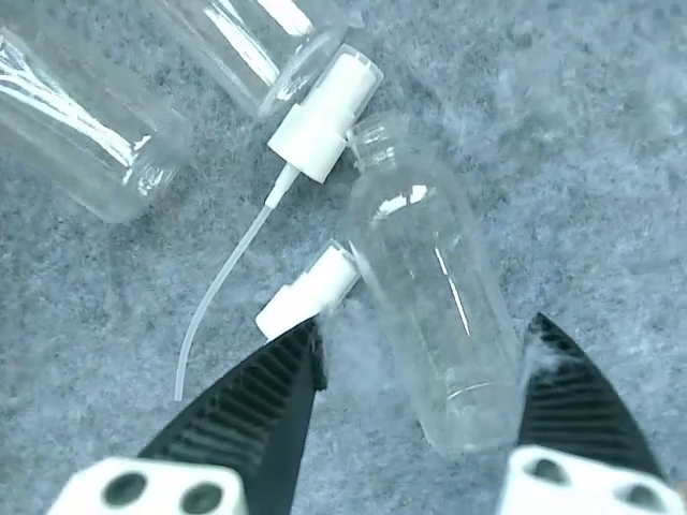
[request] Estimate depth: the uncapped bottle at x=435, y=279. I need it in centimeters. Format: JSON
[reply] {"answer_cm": 17.9}
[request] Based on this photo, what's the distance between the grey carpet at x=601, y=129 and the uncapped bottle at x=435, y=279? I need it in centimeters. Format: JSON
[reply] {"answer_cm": 7.8}
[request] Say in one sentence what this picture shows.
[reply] Clear plastic bottles and white spray tops lie on a grey-blue fuzzy surface in front of a gripper.
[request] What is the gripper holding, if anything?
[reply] It doesn't appear to be holding anything.
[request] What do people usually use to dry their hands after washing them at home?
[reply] A towel
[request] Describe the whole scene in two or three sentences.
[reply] Three clear, empty-looking bottles lie on a mottled grey-blue felt-like surface, two of them partly cut off at the upper left. Two white spray tops lie near the middle, one with a long thin tube attached. The black ridged fingers of a gripper with white mounts reach in from the bottom of the view.
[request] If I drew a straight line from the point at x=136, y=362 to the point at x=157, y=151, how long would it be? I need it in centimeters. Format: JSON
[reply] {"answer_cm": 8.5}
